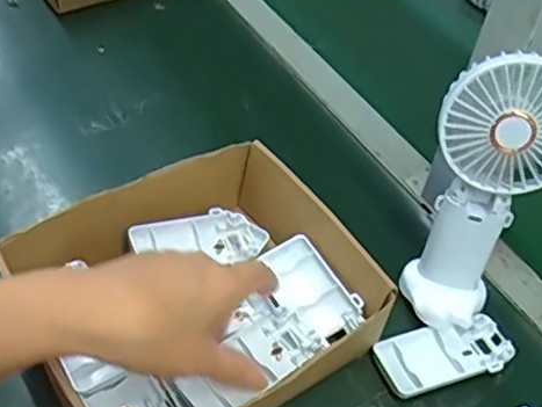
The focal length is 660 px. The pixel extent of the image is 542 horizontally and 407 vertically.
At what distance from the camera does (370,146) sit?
24.04 inches

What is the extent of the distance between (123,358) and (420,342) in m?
0.230

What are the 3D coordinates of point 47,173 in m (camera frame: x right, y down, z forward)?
(-0.198, -0.027, 0.581)

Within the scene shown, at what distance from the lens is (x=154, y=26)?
73.0 cm

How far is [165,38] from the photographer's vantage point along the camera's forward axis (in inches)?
28.06

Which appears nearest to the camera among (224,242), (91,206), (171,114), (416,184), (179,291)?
(179,291)

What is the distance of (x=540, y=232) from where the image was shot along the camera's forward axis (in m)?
0.833

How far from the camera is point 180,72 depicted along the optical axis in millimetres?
681

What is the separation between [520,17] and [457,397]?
0.253m

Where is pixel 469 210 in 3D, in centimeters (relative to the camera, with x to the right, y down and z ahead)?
(13.7, 0.5, 45.8)

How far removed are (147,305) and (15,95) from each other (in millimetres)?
424

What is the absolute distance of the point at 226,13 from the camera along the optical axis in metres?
0.713

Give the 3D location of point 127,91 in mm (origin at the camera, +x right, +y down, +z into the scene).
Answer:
(-145, -113, 666)

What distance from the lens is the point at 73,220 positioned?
18.18 inches

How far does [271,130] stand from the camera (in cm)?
66.2

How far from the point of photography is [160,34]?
71.9cm

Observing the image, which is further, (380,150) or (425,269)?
(380,150)

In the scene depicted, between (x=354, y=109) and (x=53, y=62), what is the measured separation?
32.2 cm

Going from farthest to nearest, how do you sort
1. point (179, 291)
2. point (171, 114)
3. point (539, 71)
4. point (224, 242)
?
1. point (171, 114)
2. point (224, 242)
3. point (539, 71)
4. point (179, 291)

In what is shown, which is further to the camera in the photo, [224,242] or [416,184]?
[416,184]

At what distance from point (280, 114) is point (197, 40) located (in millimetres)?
129

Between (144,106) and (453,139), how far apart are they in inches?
12.64

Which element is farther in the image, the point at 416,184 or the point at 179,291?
the point at 416,184
